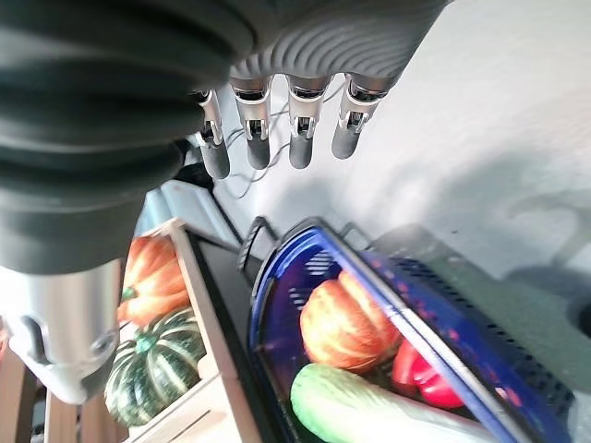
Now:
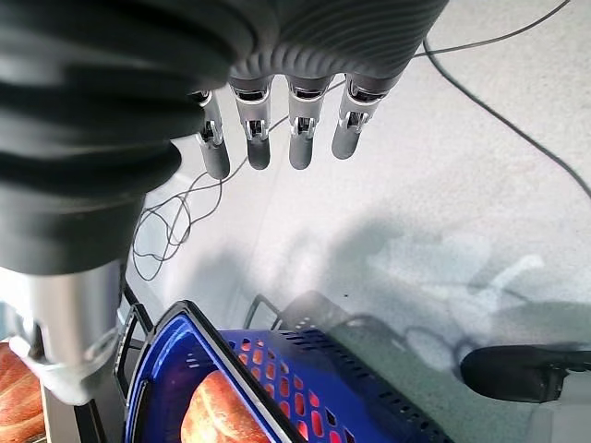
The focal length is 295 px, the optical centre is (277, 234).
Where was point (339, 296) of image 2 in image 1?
[445, 232]
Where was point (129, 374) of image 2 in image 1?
[252, 272]
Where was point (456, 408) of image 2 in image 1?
[561, 350]
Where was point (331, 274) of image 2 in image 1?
[440, 209]
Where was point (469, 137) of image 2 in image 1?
out of view
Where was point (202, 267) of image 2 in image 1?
[292, 190]
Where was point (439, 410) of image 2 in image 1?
[540, 349]
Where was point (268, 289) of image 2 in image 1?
[361, 217]
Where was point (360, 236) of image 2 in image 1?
[485, 170]
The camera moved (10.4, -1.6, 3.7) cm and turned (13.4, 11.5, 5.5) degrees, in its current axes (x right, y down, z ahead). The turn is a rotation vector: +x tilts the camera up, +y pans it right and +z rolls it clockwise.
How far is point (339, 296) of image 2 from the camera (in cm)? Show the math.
Match in image 1: (445, 232)
Lens distortion: small
Corrected for the turn = (445, 232) rotated by (-13.4, -11.5, -5.5) degrees = (378, 287)
Shift in x = 378 - 339 = 39 px
Pixels from centre = 378 - 277 = 101 px
Depth = (focal length * move right - pixels from centre * move ahead) / shift = (295 * 10.4 - 101 * 3.7) / 39 = (3068 - 373.7) / 39 = 2694.3 / 39 = 69.1 cm
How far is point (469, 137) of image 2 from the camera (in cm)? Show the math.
Match in image 1: out of view, so can't triangulate
Depth ≈ 56.0 cm
